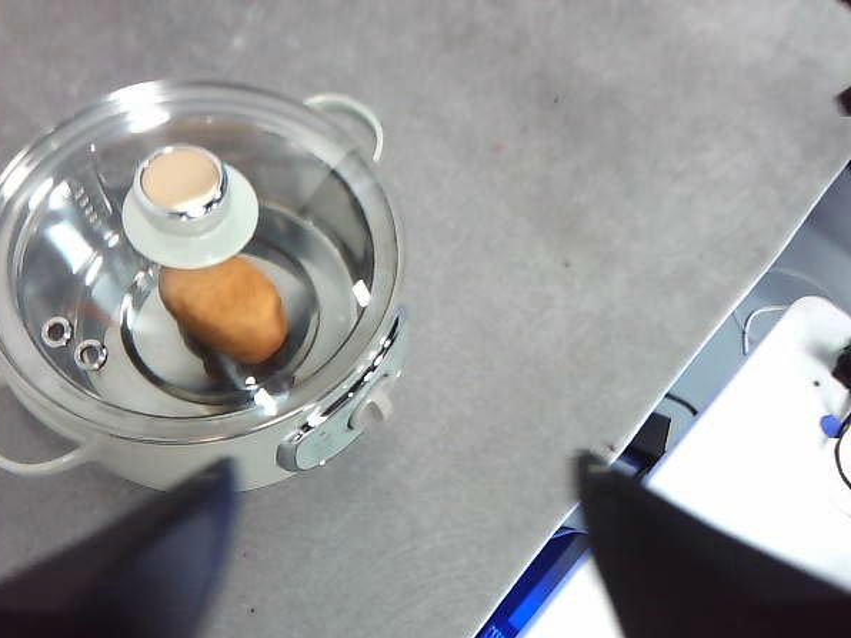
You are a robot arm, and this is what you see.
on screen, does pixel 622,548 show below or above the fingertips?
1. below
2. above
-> 1
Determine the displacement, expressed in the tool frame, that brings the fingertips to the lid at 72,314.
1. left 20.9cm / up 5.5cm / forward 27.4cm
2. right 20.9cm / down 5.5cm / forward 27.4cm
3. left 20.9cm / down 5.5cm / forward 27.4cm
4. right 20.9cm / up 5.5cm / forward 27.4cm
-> 3
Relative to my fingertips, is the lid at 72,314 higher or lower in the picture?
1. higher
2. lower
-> 1
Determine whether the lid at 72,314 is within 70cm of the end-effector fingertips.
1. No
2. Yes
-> 2
